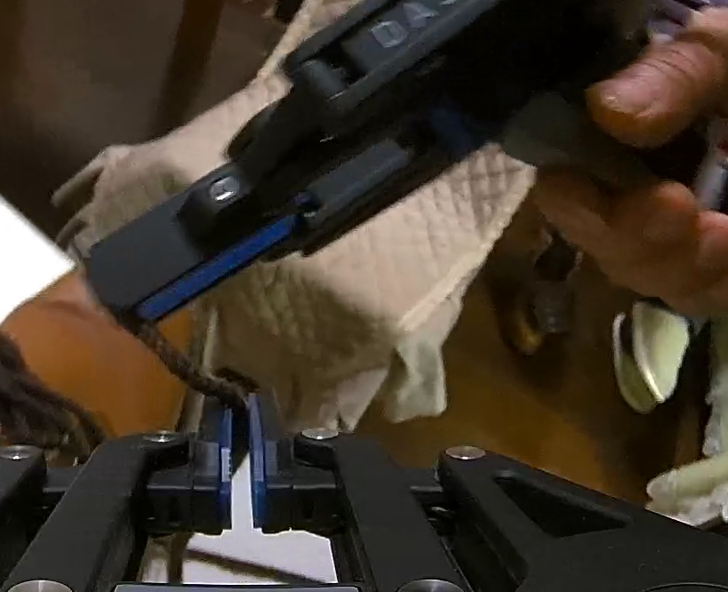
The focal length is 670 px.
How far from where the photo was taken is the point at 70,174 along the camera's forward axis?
1.229 meters

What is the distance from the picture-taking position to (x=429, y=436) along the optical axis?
123.0 centimetres

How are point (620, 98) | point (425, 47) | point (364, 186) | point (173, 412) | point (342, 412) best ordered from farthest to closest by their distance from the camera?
1. point (342, 412)
2. point (173, 412)
3. point (364, 186)
4. point (620, 98)
5. point (425, 47)

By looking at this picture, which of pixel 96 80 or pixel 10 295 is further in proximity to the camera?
pixel 96 80

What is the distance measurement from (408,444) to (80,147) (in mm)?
889

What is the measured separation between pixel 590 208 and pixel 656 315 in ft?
3.794

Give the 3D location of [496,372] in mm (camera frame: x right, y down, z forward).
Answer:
(280, 161, 1377)

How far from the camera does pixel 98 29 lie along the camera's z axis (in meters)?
1.484

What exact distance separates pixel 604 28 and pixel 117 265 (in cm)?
14.6

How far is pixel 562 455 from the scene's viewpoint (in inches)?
52.63

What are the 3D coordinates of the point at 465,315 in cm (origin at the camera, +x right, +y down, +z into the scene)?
(21.9, 4.2, 142.6)

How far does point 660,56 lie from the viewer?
0.162 metres

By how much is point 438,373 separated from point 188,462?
0.705m

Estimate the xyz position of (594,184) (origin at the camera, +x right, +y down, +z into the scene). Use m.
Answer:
(0.068, -0.031, 0.185)

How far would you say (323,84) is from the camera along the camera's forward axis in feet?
0.434

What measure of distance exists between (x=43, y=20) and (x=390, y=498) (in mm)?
1714

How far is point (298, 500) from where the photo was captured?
9.6cm

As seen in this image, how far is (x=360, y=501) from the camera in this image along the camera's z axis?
0.086 m

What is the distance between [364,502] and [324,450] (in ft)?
0.063

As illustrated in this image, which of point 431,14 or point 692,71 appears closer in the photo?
point 431,14

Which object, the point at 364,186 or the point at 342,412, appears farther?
the point at 342,412

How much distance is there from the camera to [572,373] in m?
1.468

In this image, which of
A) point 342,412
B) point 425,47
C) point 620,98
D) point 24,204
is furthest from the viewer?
point 24,204
